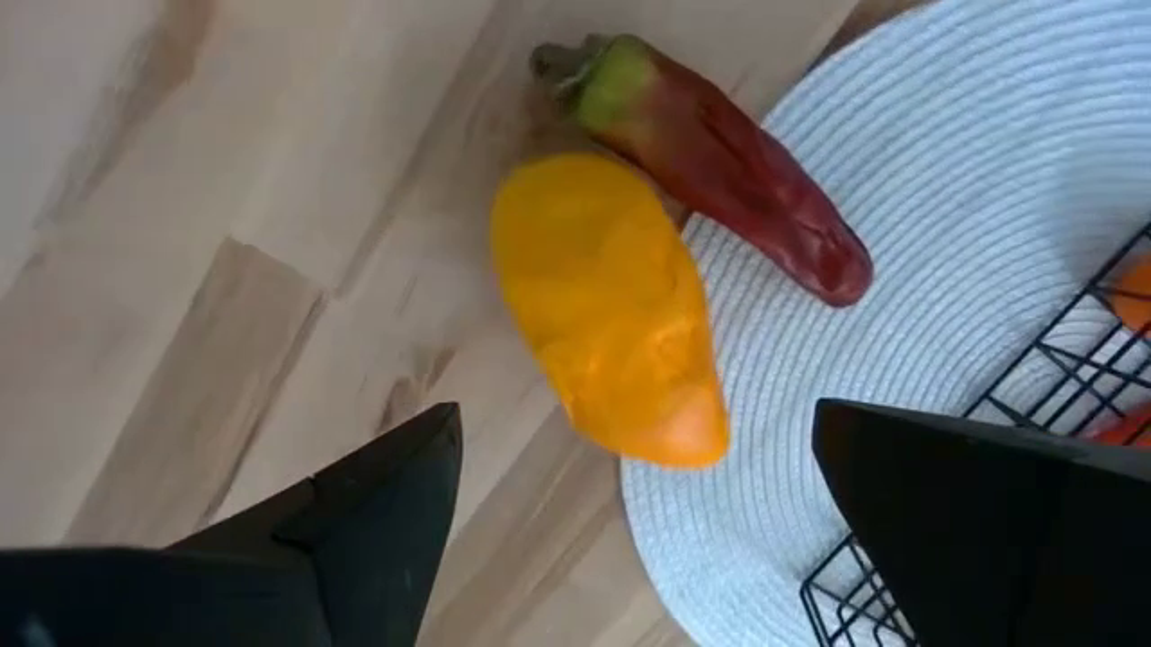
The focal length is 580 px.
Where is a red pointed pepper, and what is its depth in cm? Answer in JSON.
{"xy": [729, 162], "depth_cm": 18.5}
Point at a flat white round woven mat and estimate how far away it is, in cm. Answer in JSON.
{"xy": [936, 234], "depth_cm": 22.8}
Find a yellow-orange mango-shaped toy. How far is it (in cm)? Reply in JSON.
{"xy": [612, 306], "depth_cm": 17.0}
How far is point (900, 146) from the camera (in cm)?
21.5
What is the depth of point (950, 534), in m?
0.073
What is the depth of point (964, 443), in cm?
7.8
